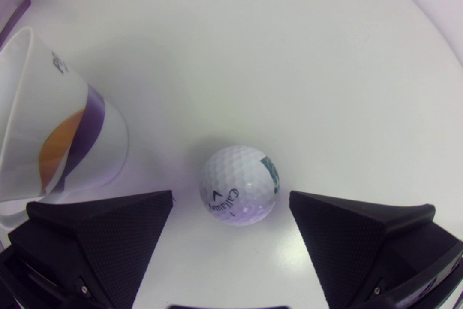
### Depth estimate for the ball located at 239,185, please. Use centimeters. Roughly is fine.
9 centimeters or so.

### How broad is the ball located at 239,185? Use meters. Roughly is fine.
The ball located at 239,185: about 0.04 meters.

